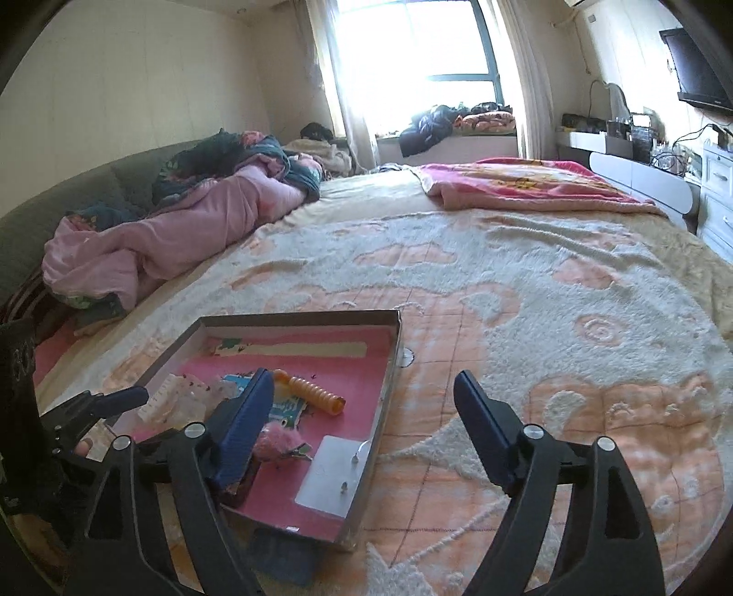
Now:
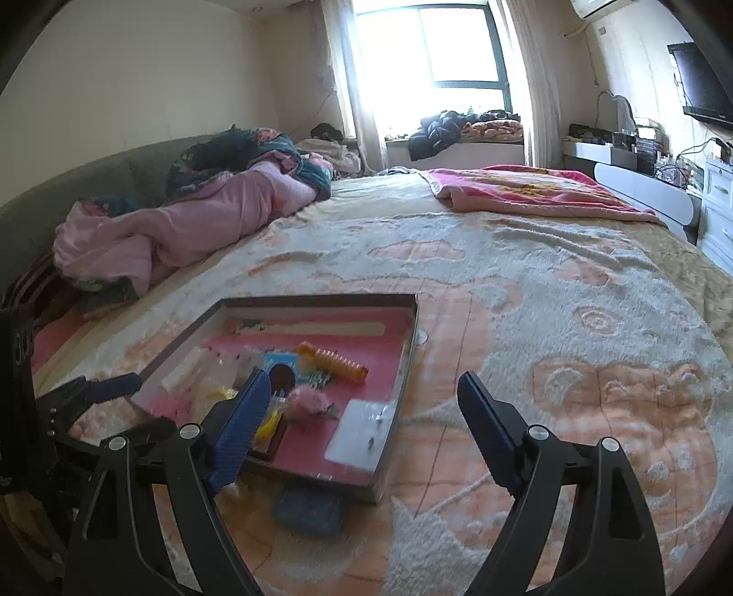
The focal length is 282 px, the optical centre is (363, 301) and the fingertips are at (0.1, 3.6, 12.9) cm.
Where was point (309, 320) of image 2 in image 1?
[289, 339]
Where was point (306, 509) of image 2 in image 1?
[275, 556]
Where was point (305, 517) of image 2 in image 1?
[275, 565]
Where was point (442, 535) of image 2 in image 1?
[418, 587]
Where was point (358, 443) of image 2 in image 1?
[330, 487]
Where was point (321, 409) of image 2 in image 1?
[291, 449]
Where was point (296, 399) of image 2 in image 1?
[265, 438]
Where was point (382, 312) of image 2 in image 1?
[364, 331]
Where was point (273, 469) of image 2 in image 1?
[242, 516]
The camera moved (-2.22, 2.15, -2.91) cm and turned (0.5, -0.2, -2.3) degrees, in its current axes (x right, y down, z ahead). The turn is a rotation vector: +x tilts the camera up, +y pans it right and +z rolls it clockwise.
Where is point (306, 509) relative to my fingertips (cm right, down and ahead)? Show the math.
In image 1: (275, 556)
Lens distortion: too large to triangulate
Depth by eye: about 13.5 cm
Right of the camera: about -3.5 cm
Down from the camera: about 12.7 cm
Offset = (right, down, depth) - fingertips = (-3.5, 12.7, 13.5) - (0.1, 3.6, 12.9) = (-3.6, 9.1, 0.6) cm
Would the fingertips close on that exact spot? no
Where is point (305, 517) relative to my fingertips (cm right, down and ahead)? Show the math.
In image 1: (275, 565)
Lens distortion: too large to triangulate
Depth by eye: about 13.0 cm
Right of the camera: about -3.5 cm
Down from the camera: about 13.0 cm
Offset = (right, down, depth) - fingertips = (-3.5, 13.0, 13.0) - (0.1, 3.6, 12.9) = (-3.6, 9.4, 0.1) cm
Would the fingertips close on that exact spot? no
